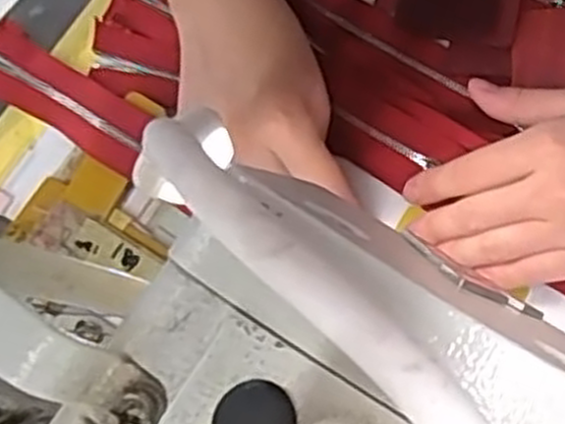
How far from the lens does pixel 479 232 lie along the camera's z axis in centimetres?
33.4

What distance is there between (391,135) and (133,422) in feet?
0.887

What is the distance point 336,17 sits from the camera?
16.39 inches

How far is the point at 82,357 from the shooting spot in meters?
0.140

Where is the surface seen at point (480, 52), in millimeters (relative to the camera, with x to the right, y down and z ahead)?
(100, -82, 388)

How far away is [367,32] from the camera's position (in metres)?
0.409

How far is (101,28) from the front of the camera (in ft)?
1.459

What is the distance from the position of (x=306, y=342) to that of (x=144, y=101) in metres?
0.314

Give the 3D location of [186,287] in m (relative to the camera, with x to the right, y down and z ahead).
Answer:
(-0.014, 0.012, 0.142)

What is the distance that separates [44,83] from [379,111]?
0.177 m

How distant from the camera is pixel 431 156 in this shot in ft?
1.242

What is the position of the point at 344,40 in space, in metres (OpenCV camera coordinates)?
(0.033, -0.088, 0.407)

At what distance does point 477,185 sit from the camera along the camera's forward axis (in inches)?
13.13

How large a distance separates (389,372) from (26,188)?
1.191 feet

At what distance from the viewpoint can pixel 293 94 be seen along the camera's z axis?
35.1 centimetres

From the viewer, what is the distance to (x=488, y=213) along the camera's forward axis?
0.332 m
